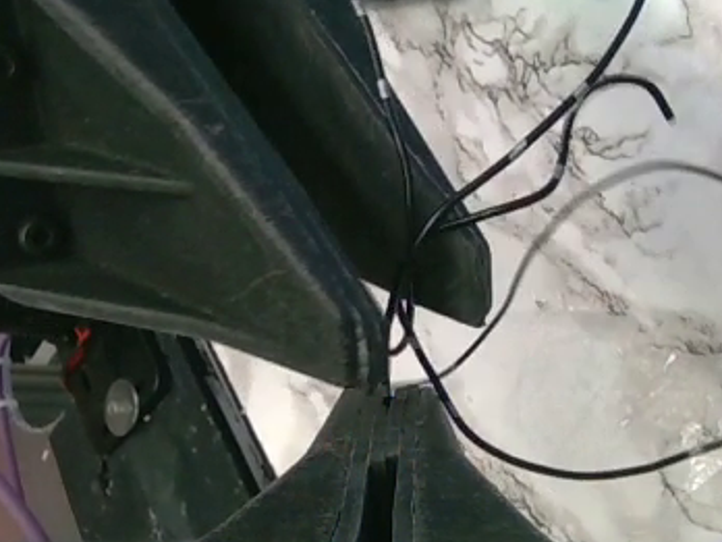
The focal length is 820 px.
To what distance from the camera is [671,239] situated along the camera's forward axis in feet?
0.860

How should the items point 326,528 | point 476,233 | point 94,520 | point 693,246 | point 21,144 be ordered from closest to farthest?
point 326,528 → point 476,233 → point 21,144 → point 693,246 → point 94,520

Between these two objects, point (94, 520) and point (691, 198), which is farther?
point (94, 520)

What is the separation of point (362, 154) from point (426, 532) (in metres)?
0.066

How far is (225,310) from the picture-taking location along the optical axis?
13.0cm

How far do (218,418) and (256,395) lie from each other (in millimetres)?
30

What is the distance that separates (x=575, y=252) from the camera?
28.5cm

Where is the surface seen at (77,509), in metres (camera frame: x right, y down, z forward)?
(-0.158, 0.134, 0.466)

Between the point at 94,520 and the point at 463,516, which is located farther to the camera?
the point at 94,520

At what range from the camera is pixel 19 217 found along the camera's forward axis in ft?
0.484

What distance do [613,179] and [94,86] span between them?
0.195 meters

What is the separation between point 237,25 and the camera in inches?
5.43

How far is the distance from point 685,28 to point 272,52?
0.188m

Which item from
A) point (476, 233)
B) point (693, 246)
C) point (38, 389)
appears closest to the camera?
point (476, 233)

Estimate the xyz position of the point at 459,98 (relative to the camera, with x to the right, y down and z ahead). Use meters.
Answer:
(0.040, -0.069, 0.329)

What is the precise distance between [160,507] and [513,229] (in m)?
0.237

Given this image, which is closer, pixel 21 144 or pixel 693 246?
pixel 21 144

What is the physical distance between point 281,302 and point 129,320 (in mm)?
33

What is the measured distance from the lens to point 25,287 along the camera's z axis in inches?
5.71

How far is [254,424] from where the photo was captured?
382 millimetres

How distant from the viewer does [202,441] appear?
1.322 feet

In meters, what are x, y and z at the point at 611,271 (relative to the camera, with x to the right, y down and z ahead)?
(0.086, 0.000, 0.275)

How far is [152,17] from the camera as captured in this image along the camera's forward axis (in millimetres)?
119
